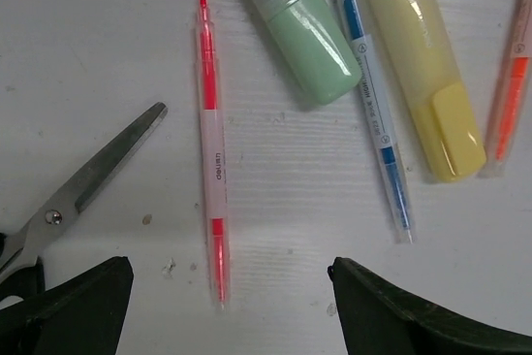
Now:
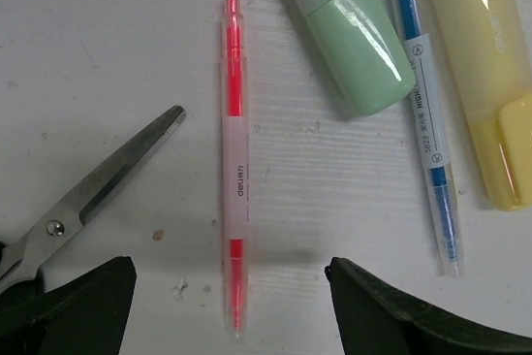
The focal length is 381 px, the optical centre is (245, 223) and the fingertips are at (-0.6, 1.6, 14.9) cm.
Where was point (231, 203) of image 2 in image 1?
[211, 186]
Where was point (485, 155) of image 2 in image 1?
[425, 135]
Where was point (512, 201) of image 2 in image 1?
[450, 173]
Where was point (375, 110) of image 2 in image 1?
[329, 100]
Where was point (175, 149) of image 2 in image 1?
[159, 141]
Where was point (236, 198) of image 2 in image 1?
[215, 182]
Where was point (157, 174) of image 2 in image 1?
[144, 163]
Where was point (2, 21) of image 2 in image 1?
[0, 33]
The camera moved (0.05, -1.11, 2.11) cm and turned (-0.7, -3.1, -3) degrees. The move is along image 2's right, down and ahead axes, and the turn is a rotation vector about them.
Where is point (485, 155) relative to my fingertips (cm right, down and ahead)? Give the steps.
In image 1: (425, 135)
Lens distortion: small
With the camera's turn undone = (425, 135) rotated by (0.7, 3.1, 3) degrees = (456, 138)
Disparity in x = 456 − 485 = -29 px
Pixels from centre = 456 − 245 = 211 px
Depth = (focal length × move right − pixels from centre × move ahead) / disparity = (381 × 0.05 − 211 × 2.11) / (-29) = (19.05 − 445.21) / (-29) = -426.16 / (-29) = 14.7 cm
Right of the camera ≈ 9.4 cm
Down from the camera ≈ -2.7 cm
Offset = (right, down, depth) − fingertips = (9.4, -2.7, 14.7) − (-0.6, 1.6, 14.9) = (10.0, -4.3, -0.2) cm
Is that point where the fingertips would close? no
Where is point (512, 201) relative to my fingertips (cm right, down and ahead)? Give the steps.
In image 1: (450, 173)
Lens distortion: small
With the camera's turn undone = (450, 173) rotated by (0.7, 3.1, 3) degrees = (480, 178)
Disparity in x = 480 − 512 = -32 px
Pixels from centre = 480 − 245 = 235 px
Depth = (focal length × move right − pixels from centre × move ahead) / disparity = (381 × 0.05 − 235 × 2.11) / (-32) = (19.05 − 495.85) / (-32) = -476.8 / (-32) = 14.9 cm
Right of the camera ≈ 10.6 cm
Down from the camera ≈ -0.9 cm
Offset = (right, down, depth) − fingertips = (10.6, -0.9, 14.9) − (-0.6, 1.6, 14.9) = (11.2, -2.5, 0.0) cm
Is that point where the fingertips would close? no
